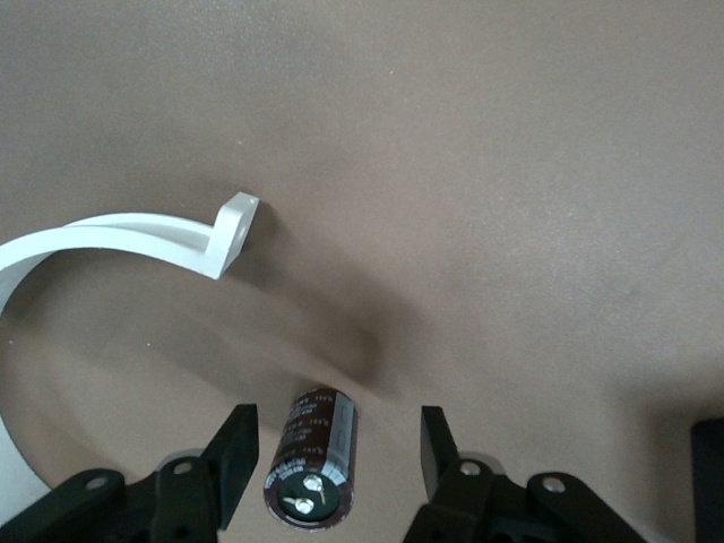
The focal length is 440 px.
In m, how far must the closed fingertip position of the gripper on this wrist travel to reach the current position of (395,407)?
0.030

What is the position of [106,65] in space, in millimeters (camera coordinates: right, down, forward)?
(-88, -72, 148)

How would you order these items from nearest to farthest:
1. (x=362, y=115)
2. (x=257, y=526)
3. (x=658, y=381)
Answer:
(x=362, y=115) < (x=658, y=381) < (x=257, y=526)

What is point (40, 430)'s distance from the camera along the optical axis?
18.9 centimetres

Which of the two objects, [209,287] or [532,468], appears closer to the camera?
[209,287]

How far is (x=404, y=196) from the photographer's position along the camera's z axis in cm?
15.8

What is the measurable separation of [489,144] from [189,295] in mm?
125

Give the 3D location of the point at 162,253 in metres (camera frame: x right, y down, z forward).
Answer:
(-0.067, -0.007, 0.143)

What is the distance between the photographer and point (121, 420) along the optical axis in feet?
0.612

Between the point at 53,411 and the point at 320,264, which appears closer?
the point at 320,264

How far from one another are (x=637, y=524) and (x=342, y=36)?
0.778 feet

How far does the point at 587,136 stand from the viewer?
15.1 centimetres

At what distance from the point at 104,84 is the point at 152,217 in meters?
0.048

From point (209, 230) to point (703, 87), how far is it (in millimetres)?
176

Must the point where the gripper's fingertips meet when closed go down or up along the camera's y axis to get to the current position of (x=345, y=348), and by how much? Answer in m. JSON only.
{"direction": "up", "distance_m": 0.033}

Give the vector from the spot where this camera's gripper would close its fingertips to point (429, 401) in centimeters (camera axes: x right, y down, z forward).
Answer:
(3.7, -1.1, 1.6)

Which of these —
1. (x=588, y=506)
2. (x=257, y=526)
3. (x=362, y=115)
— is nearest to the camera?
(x=588, y=506)

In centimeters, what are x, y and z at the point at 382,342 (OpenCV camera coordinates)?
(0.7, 2.6, 17.4)

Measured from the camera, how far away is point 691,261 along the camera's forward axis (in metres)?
0.162

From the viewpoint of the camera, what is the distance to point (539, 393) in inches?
7.04

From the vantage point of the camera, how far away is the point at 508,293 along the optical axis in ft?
0.549

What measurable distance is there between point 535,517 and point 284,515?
0.272ft

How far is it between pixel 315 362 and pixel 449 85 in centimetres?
11.4

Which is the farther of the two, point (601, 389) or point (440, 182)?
point (601, 389)

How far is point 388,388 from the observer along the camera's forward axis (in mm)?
179

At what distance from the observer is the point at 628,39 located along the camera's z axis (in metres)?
0.142

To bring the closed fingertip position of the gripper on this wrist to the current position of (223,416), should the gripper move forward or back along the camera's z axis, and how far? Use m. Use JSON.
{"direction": "forward", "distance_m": 0.021}
